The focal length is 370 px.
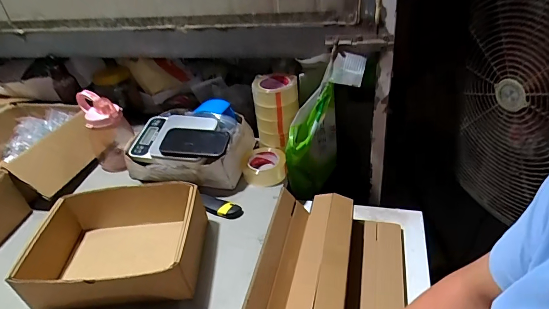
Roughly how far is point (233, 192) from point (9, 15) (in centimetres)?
89.3

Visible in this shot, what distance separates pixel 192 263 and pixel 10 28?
39.36 inches

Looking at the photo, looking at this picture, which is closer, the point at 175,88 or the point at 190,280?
the point at 190,280

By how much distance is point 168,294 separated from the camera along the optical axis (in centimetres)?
62.8

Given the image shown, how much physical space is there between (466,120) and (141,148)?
81.1 centimetres

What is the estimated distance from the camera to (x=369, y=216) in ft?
2.902

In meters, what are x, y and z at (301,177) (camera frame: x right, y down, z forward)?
(0.075, 0.063, 1.009)

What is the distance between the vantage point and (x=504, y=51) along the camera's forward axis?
0.717 m

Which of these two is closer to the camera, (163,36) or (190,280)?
(190,280)

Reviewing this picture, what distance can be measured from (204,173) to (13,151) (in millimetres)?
718

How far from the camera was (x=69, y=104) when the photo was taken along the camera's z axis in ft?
3.901

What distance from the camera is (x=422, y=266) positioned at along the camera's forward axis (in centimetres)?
78.1

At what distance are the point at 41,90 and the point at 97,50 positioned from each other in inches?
13.05

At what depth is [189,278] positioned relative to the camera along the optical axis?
2.072 ft

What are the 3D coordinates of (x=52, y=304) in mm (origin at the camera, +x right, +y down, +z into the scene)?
(-381, 257, 628)

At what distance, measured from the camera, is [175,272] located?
59.8 centimetres

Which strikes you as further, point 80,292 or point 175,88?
point 175,88

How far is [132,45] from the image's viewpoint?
105.7 cm

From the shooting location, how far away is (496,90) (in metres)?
0.762

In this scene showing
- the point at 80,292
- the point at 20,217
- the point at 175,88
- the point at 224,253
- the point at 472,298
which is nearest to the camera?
the point at 472,298

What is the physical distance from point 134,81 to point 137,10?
18.96 inches

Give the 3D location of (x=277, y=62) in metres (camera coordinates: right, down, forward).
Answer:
(0.007, -0.240, 0.958)

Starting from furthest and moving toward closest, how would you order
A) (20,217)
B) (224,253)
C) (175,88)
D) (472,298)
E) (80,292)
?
1. (175,88)
2. (20,217)
3. (224,253)
4. (80,292)
5. (472,298)
